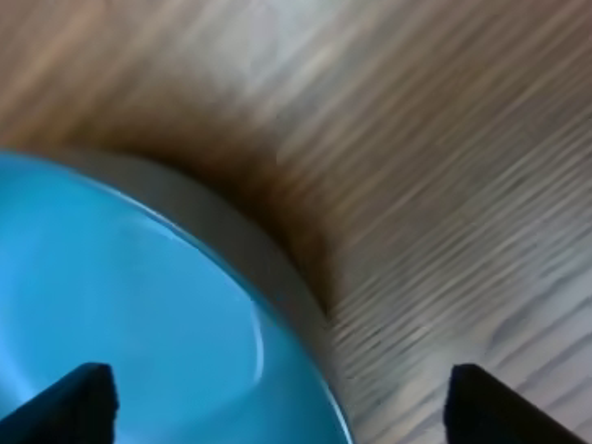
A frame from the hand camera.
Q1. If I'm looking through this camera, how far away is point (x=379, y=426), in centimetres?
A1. Somewhere near 19.0 cm.

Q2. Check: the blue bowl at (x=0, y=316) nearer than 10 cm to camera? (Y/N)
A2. N.

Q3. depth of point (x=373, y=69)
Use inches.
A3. Maybe 5.8 in.

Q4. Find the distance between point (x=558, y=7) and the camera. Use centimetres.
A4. It's roughly 13.7 cm from the lens.

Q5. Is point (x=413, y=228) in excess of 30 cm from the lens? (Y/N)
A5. N.

